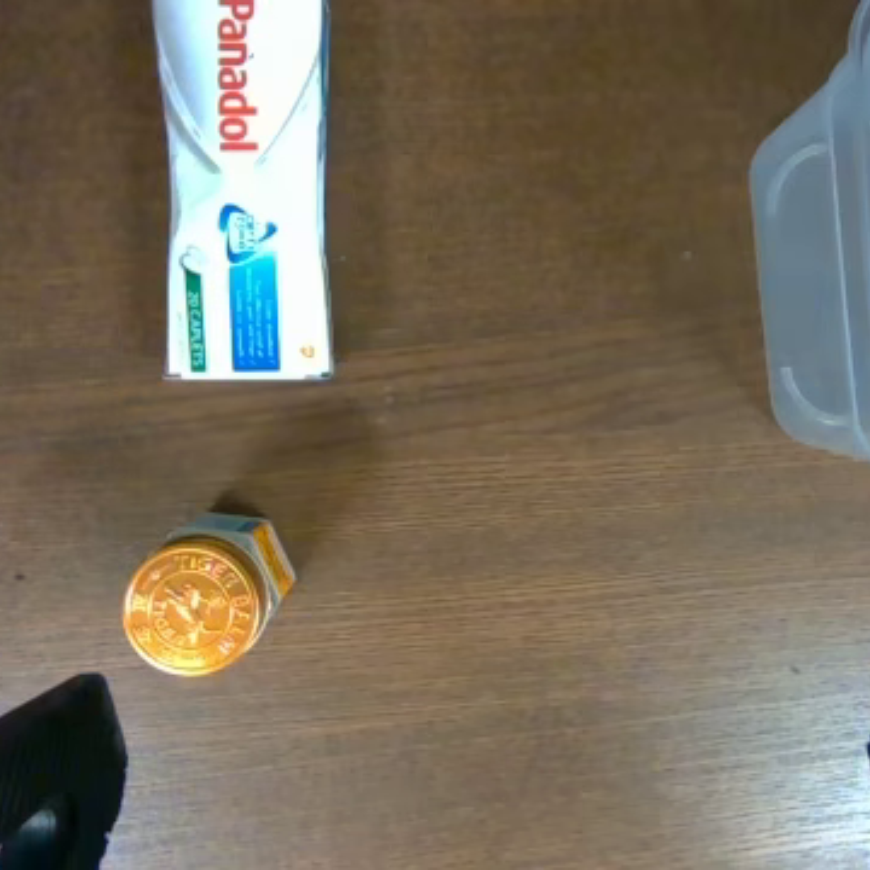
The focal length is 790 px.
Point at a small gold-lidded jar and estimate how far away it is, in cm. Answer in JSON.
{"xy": [211, 583], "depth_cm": 22.1}
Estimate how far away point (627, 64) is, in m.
0.28
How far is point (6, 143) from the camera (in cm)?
26.0
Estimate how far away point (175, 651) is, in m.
0.22
